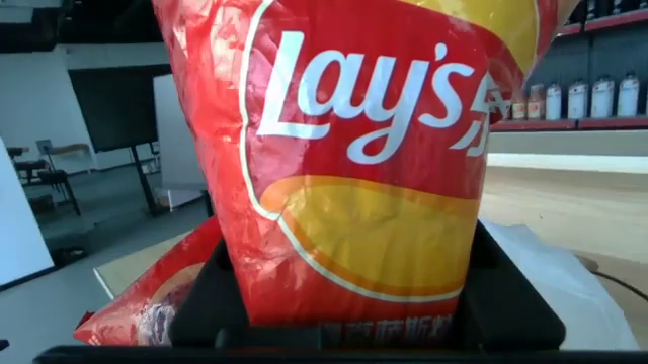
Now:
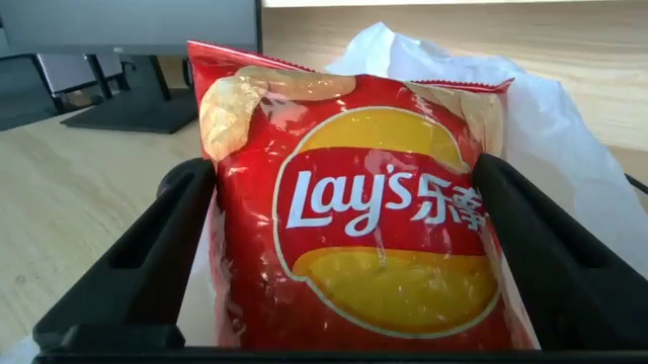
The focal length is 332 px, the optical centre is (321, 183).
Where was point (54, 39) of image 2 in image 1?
[189, 180]
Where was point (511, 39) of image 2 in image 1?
[538, 179]
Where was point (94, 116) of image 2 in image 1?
hidden
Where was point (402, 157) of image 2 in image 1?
moved
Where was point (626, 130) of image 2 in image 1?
out of view
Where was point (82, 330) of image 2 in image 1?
on the gripper
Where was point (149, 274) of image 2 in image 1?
on the gripper
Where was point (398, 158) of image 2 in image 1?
moved
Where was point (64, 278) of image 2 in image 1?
out of view
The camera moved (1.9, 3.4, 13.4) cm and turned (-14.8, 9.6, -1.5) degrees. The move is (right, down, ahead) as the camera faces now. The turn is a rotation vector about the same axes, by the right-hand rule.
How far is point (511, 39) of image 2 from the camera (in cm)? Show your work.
In image 1: (538, 179)
Lens distortion: small
Without the rotation = (538, 179) rotated by (14.8, -9.6, 1.5) degrees = (472, 100)
Disparity in y = 100 − 39 = 61 px
Pixels from centre = 100 − 183 = -83 px
Depth = (focal length × move down − pixels from centre × move ahead) / disparity = (332 × 3.4 − (-83) × 13.4) / 61 = (1128.8 − (-1112.2)) / 61 = 2241 / 61 = 36.7 cm
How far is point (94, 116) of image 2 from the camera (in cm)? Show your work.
In image 1: hidden, so can't triangulate
Depth by eye ≈ 56.2 cm
